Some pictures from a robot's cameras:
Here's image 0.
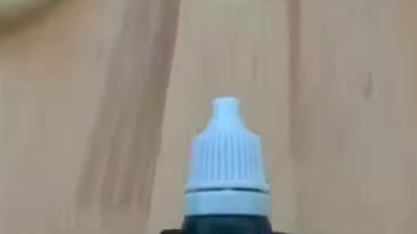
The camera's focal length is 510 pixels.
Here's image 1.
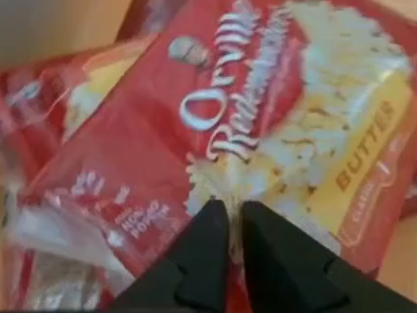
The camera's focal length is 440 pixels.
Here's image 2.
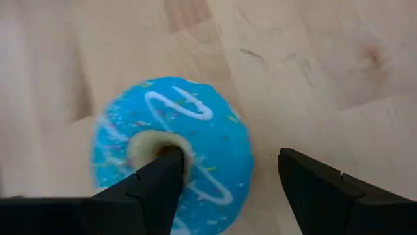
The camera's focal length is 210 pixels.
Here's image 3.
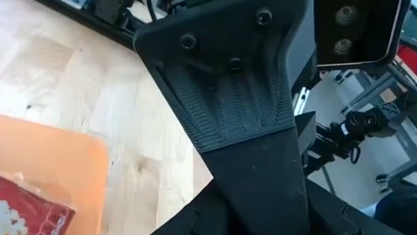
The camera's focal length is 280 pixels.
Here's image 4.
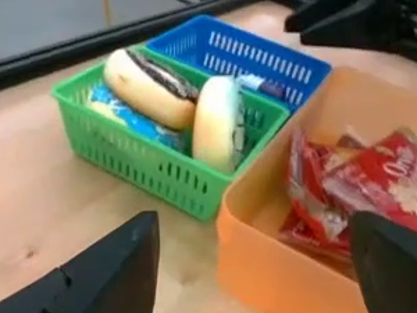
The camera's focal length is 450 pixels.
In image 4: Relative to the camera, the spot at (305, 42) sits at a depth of 38.6 cm.
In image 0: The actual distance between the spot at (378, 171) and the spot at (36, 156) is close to 11.9 cm.
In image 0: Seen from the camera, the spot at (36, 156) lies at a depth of 18.3 cm.
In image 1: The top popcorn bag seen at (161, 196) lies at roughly 12.0 cm from the camera.
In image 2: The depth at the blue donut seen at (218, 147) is 9.3 cm.
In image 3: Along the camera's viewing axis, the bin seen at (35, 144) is 23.4 cm out.
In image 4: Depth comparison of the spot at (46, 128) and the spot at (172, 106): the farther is the spot at (46, 128).
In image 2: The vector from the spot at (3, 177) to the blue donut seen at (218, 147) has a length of 17.1 cm.
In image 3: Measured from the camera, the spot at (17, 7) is 40.7 cm away.
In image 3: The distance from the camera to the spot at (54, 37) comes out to 41.0 cm.
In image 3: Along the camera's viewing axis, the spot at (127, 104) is 40.2 cm out.
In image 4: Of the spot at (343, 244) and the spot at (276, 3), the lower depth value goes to the spot at (343, 244).
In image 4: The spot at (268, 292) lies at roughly 26.2 cm from the camera.
